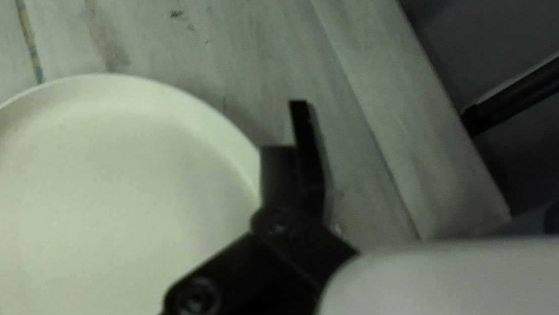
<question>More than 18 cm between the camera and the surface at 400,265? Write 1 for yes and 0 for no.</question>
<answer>0</answer>
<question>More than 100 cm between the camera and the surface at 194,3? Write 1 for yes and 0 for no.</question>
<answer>0</answer>
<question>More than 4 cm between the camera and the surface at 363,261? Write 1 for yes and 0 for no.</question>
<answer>1</answer>
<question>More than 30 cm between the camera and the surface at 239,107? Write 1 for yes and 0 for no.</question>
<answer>1</answer>
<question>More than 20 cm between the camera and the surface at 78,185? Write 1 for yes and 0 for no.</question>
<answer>1</answer>
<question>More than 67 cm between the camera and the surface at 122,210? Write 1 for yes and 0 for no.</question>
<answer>0</answer>
